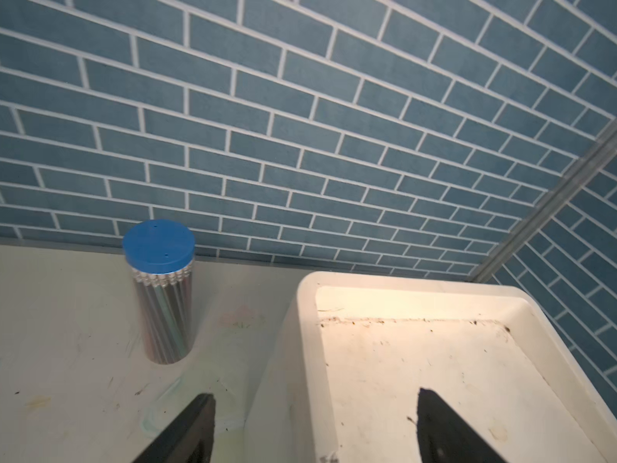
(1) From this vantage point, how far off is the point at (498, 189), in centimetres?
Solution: approximately 59.7 cm
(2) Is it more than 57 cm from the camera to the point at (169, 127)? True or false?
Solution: false
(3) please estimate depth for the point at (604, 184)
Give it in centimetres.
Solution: approximately 55.2 cm
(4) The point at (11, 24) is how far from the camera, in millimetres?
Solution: approximately 319 mm
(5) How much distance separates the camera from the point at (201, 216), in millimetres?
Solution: approximately 509 mm
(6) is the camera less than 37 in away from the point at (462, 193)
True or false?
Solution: true
